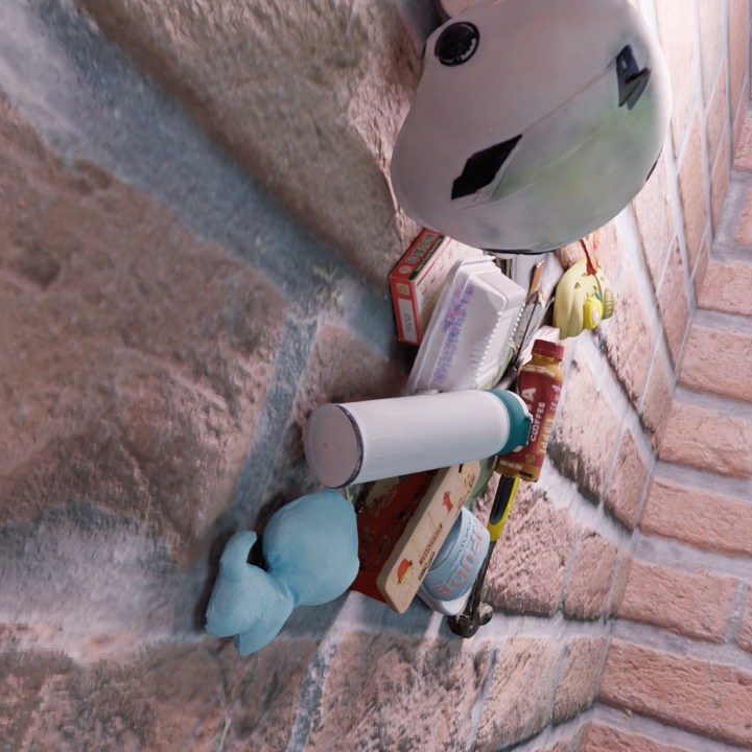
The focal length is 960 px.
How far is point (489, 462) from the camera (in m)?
1.123
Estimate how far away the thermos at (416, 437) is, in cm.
82.9
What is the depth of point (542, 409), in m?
1.163
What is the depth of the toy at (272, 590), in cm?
74.2
